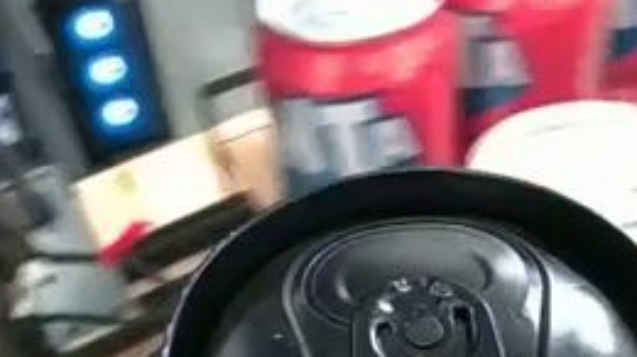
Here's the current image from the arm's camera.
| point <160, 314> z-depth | 19.7in. |
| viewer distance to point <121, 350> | 19.6in. |
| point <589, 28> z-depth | 10.7in. |
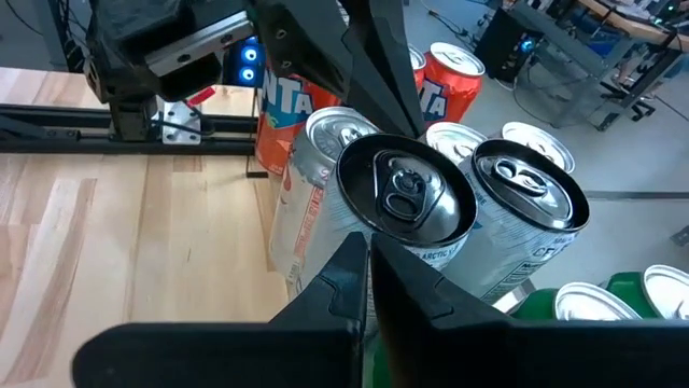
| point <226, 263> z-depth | 16.2in. |
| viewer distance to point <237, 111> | 23.2in. |
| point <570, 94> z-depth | 118.4in. |
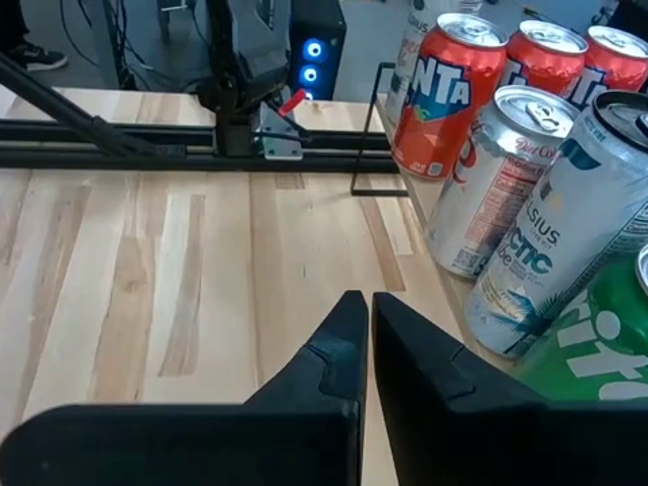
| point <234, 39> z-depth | 18.2in. |
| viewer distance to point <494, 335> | 10.3in. |
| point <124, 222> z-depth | 19.6in. |
